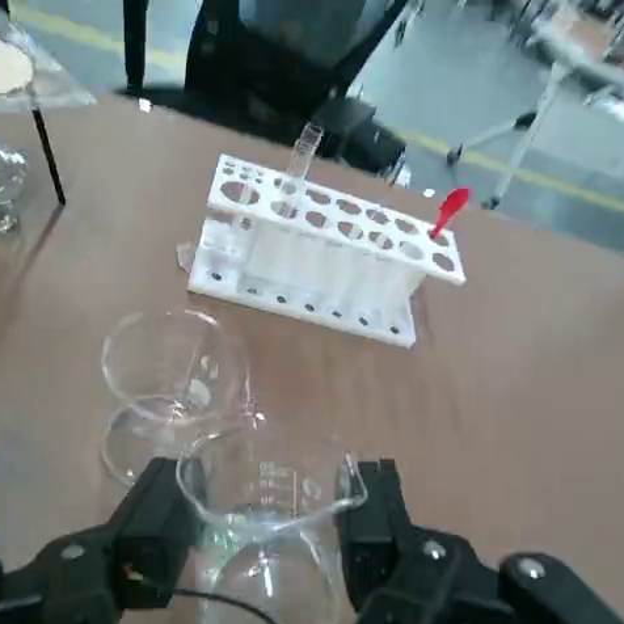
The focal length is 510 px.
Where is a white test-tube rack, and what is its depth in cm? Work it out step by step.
Location: (304, 249)
Edge pixels: (314, 321), (348, 195)
Span in the image = sqrt((348 - 314)^2 + (321 - 195)^2) = 131 px
Real span: about 11.7 cm
Distance from the camera = focal length * real span / span in the image = 510 * 11.7 / 131 = 45.5 cm
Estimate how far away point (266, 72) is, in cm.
132.8
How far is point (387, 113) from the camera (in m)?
2.851
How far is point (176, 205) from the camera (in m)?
0.515
